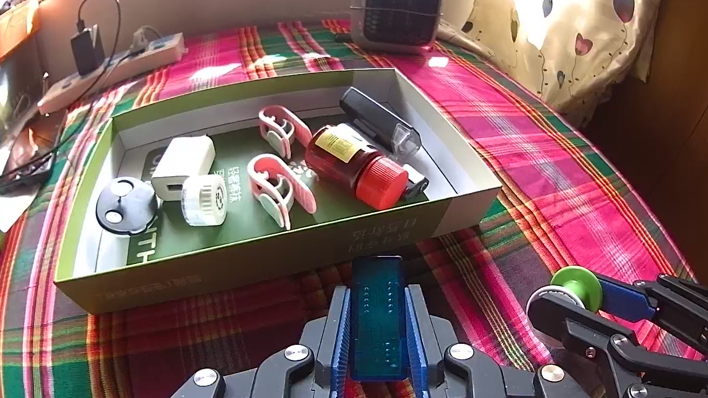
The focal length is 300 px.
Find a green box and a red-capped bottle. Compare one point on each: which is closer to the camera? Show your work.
Green box: at (460, 183), depth ≈ 18.9 cm
Red-capped bottle: at (338, 154), depth ≈ 16.0 cm
Depths: 16.0 < 18.9
Closer: red-capped bottle
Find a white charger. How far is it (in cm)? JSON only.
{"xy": [186, 157], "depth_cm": 15.5}
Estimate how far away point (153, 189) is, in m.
0.15
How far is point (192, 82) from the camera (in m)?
0.26
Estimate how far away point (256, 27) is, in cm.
39.9
